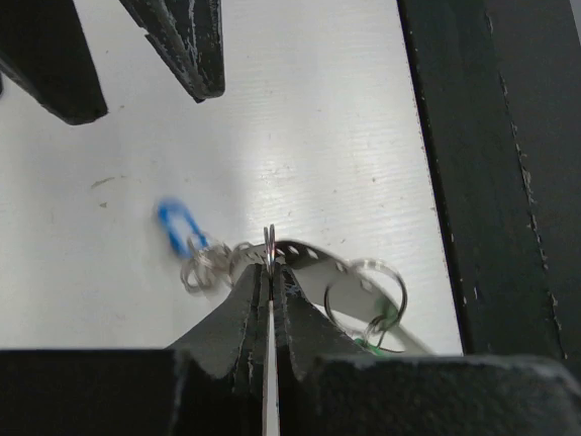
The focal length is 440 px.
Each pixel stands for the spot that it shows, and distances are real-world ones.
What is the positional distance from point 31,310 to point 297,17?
283 mm

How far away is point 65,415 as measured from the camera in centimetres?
3.0

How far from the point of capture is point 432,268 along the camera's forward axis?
0.310 m

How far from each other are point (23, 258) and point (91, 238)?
48 mm

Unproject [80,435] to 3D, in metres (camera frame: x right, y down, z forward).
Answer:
(-0.014, 0.015, 0.029)

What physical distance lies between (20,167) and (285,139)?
0.622 feet

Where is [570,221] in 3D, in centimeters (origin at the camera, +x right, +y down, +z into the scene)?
(20.2, 0.2, 32.0)

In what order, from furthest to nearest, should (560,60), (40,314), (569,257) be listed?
(560,60), (569,257), (40,314)

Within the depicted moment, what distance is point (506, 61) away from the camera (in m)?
0.334

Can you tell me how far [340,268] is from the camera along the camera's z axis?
30.4 cm

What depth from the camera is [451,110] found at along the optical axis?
32.7 cm

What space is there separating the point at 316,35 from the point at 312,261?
0.551 ft

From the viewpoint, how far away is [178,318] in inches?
11.65

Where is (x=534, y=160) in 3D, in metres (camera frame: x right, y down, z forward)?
(0.178, -0.042, 0.325)

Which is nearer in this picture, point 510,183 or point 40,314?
point 40,314

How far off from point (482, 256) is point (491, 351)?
65 mm

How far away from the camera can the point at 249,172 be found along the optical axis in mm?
312

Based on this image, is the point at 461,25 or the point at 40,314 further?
the point at 461,25

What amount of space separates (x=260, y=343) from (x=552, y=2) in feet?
1.252

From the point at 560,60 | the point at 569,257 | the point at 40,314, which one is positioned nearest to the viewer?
the point at 40,314

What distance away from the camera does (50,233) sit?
29.9 centimetres

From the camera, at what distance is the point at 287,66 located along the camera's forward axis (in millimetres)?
325

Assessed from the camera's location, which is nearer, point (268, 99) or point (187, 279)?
point (187, 279)
